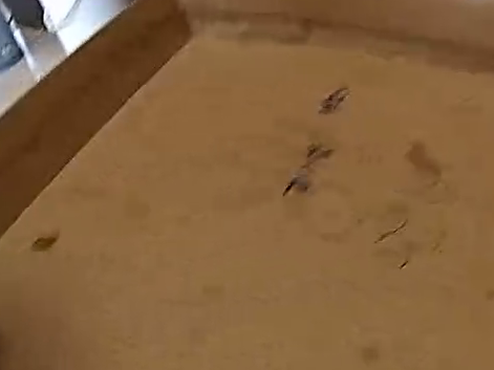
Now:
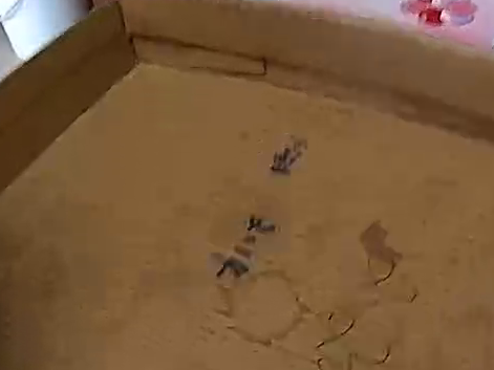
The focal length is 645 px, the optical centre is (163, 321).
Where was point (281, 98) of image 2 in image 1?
[324, 55]
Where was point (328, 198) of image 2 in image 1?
[368, 131]
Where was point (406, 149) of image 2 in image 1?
[435, 90]
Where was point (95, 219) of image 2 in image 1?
[165, 158]
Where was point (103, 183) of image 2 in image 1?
[170, 131]
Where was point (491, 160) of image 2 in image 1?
out of view
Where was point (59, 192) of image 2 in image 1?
[131, 140]
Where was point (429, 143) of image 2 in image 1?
[456, 84]
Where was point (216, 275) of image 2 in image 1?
[273, 194]
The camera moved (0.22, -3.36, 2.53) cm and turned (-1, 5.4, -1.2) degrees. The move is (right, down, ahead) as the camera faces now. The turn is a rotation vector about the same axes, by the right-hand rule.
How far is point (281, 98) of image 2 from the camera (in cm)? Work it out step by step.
Match in image 1: (324, 55)
Lens distortion: too large to triangulate
Depth by eye: about 24.8 cm
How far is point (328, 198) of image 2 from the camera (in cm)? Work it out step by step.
Match in image 1: (368, 131)
Lens distortion: too large to triangulate
Depth by eye: about 20.9 cm
